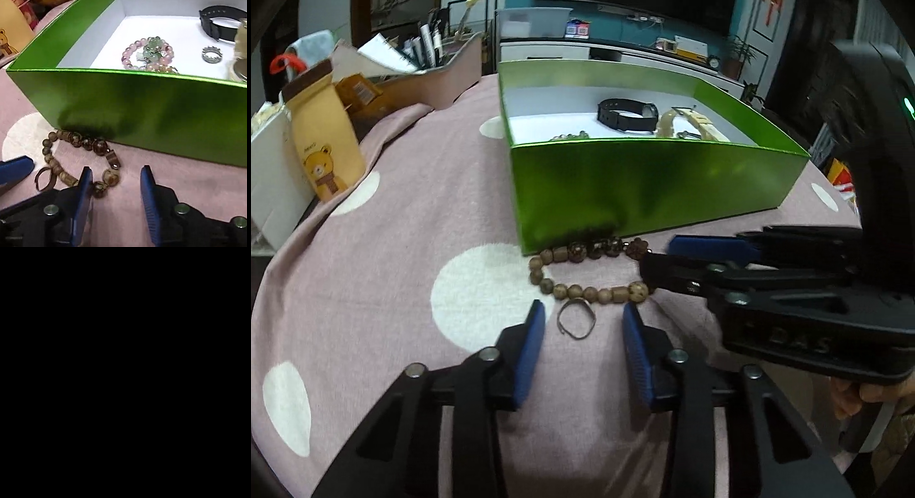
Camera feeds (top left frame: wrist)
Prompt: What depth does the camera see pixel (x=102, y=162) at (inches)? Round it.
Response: ~6 inches

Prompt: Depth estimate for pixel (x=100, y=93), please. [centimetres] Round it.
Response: ~10 centimetres

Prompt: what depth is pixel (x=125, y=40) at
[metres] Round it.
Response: ~0.23 metres

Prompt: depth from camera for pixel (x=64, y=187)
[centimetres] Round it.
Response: ~14 centimetres

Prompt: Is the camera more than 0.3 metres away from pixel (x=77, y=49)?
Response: no

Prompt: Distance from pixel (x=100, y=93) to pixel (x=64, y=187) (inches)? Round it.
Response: ~3 inches

